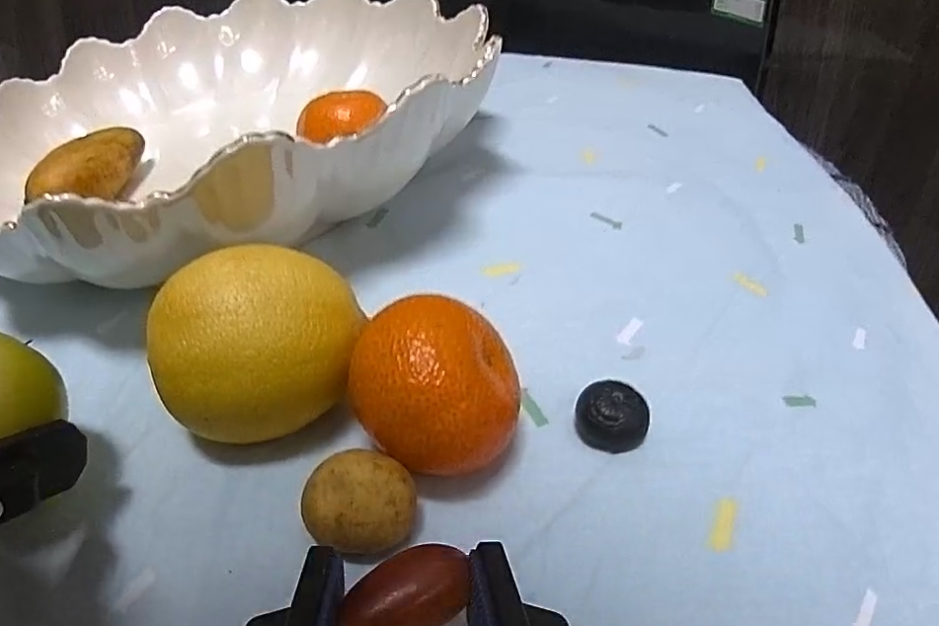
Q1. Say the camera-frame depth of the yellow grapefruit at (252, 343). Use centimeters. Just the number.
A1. 14.3

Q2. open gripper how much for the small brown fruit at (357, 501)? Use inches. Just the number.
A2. 1.1

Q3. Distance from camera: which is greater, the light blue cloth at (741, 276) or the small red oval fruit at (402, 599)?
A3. light blue cloth

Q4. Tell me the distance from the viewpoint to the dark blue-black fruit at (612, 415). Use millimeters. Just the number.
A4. 157

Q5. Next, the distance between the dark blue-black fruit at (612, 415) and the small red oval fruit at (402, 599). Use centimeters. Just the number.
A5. 8.3

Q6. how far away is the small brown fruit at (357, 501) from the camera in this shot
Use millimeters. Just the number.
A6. 135

